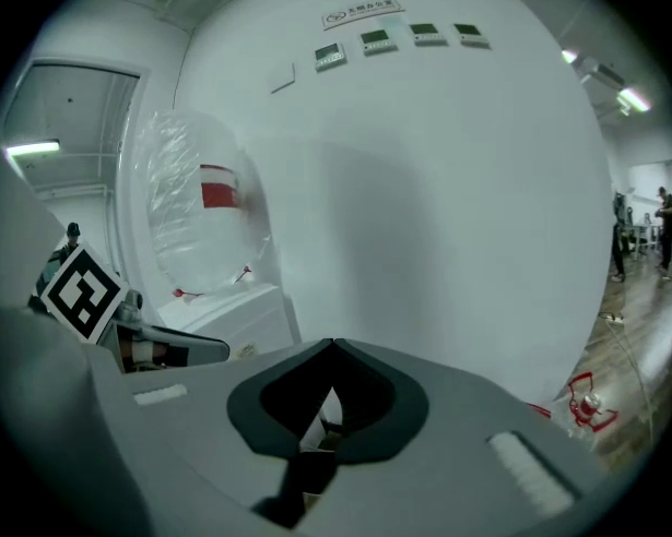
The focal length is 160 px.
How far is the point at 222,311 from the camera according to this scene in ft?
0.98

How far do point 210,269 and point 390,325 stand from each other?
44.9cm

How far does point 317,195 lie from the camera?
36.5cm

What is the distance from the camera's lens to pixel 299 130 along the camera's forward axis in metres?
0.33

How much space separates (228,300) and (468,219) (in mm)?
536

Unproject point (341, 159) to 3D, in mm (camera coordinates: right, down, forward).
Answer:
(11, -239, 320)

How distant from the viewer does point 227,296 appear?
0.35 metres

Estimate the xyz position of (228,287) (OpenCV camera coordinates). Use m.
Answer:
(-0.268, 0.050, 0.371)

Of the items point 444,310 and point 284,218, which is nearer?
point 444,310

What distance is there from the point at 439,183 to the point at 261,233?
449 millimetres

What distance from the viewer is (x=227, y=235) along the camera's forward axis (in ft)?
1.10

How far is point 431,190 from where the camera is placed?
0.903 ft

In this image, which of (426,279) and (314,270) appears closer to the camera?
(426,279)

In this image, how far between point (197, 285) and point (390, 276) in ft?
1.46

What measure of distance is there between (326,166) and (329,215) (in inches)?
4.53

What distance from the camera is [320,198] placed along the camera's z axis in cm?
36.4

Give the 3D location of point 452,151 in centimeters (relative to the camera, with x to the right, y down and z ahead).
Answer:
(22.7, -22.6, 23.4)

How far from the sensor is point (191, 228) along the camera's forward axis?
27.6 centimetres

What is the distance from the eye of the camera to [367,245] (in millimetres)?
356

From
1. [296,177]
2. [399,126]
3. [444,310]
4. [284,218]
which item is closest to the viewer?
[399,126]

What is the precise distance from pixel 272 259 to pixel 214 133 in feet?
1.19

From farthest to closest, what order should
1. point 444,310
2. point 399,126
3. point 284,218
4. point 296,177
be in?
point 284,218 → point 296,177 → point 444,310 → point 399,126
